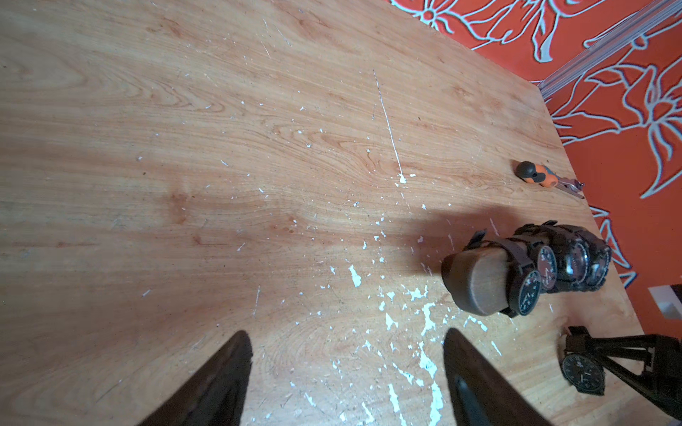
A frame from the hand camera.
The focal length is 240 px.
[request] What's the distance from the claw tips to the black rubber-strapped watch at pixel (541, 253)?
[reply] roughly 23.0 cm
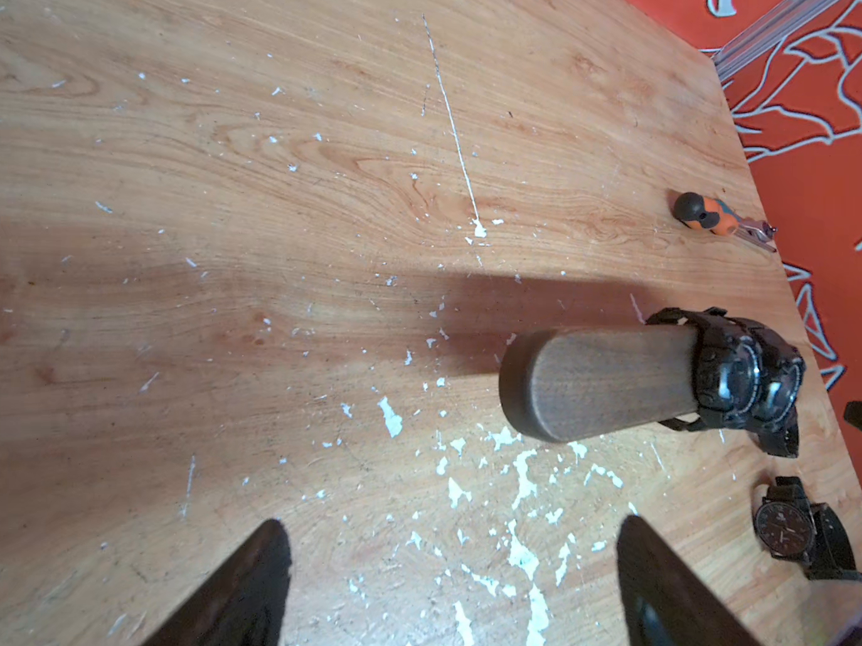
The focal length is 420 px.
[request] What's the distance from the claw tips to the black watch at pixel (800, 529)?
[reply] roughly 41.6 cm
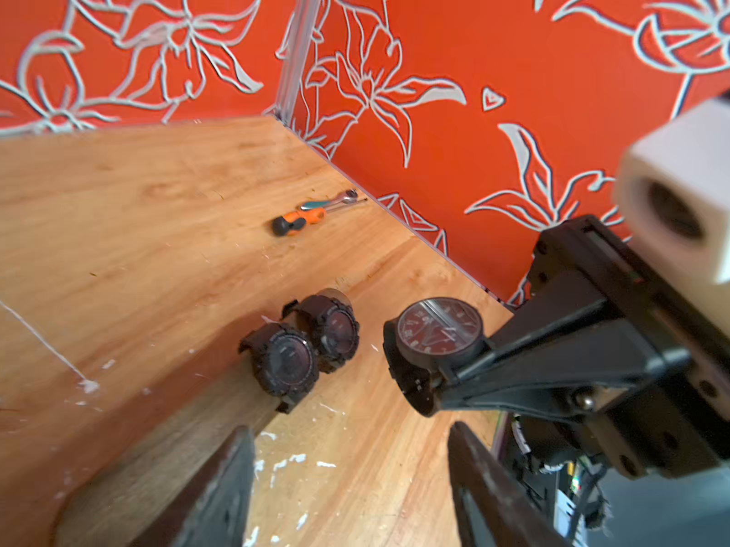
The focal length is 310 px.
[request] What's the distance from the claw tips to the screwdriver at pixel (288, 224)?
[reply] roughly 40.0 cm
